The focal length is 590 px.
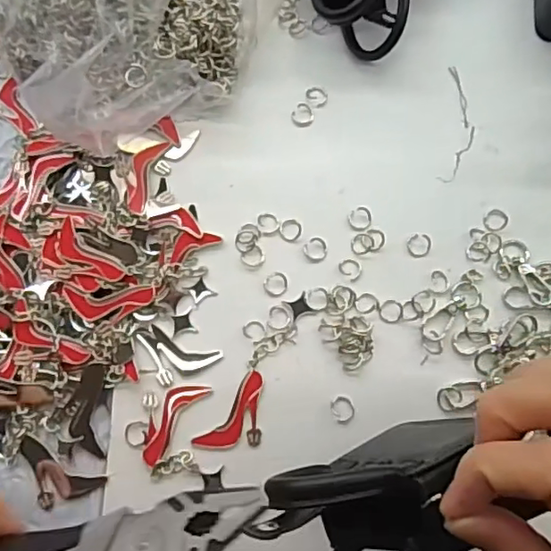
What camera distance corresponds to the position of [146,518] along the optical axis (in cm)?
25.4

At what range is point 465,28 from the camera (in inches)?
13.94

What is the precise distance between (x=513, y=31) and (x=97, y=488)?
35.2 centimetres

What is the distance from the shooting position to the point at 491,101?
13.45 inches

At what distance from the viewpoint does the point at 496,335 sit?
12.17 inches

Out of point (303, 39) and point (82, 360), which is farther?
point (303, 39)

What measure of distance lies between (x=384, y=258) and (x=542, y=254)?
0.086 meters

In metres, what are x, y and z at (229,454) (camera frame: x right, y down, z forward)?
(-0.023, 0.089, 0.301)

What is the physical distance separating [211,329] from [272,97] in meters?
0.141

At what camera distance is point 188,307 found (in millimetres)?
316

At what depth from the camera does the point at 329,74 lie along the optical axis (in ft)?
1.137

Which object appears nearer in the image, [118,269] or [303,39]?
[118,269]

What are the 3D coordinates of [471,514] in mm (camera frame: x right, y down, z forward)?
(61, 74, 188)

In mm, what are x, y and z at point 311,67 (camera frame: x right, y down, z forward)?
(22, -126, 347)

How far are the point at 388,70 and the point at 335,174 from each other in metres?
0.075

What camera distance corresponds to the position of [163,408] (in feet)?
1.001

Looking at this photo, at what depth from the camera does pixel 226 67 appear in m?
0.331

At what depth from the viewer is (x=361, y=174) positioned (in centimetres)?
33.5

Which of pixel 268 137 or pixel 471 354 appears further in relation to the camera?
pixel 268 137

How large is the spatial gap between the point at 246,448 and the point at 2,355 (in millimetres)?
133

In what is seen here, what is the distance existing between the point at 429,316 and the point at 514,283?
5.1 cm
